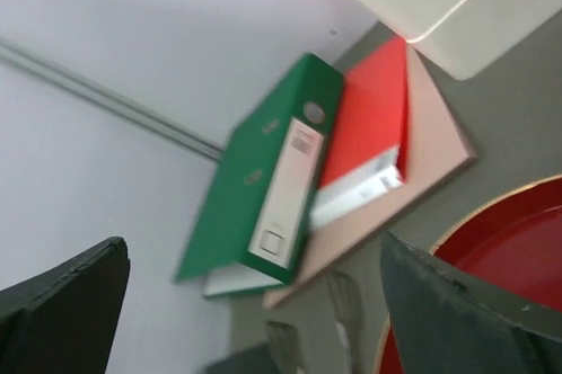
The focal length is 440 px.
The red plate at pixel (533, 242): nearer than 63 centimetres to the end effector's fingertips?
Yes.
